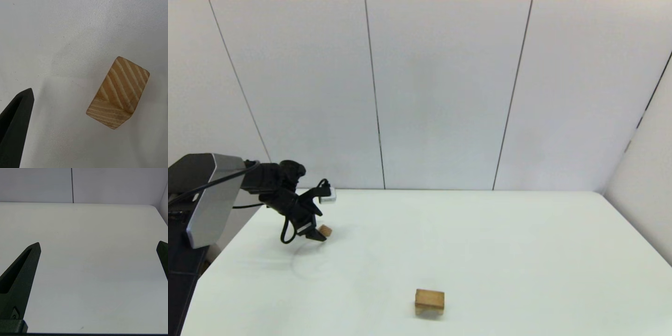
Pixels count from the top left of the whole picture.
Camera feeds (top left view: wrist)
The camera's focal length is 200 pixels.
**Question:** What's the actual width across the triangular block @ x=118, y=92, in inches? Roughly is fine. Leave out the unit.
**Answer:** 1

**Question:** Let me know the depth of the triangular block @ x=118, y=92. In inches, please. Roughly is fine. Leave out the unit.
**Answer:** 5

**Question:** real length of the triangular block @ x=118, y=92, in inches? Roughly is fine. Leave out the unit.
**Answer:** 2

